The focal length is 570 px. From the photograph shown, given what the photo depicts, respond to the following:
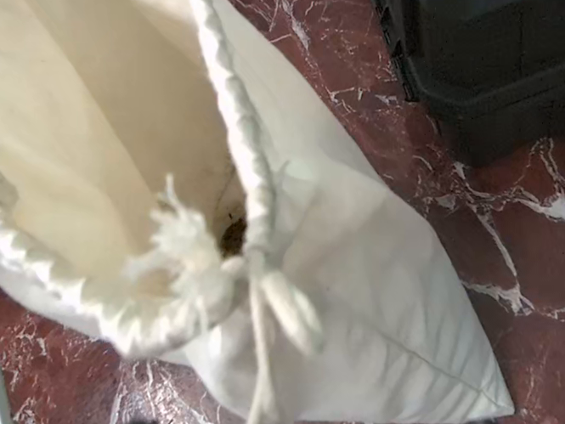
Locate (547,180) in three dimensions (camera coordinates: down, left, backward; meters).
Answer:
(-0.022, -0.180, -0.381)

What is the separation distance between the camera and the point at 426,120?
1.394ft

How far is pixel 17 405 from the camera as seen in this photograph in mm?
460

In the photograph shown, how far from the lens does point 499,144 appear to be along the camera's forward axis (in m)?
0.363

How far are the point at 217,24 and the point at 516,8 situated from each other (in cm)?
18.4

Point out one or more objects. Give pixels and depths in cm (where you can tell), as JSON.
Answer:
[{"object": "black toolbox", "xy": [522, 19], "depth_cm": 25.8}, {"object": "thin cord", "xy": [265, 398]}]

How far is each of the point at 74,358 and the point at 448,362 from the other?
299mm

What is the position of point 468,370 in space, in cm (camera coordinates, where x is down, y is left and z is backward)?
(7.3, -9.6, -30.3)

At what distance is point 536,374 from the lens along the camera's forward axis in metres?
0.349

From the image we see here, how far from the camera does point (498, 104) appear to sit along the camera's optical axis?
30.3 centimetres

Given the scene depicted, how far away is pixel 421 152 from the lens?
1.370ft

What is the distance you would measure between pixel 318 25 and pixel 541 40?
0.815ft

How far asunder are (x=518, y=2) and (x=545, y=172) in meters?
0.165

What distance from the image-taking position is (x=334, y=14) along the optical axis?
487mm

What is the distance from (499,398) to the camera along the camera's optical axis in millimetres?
335
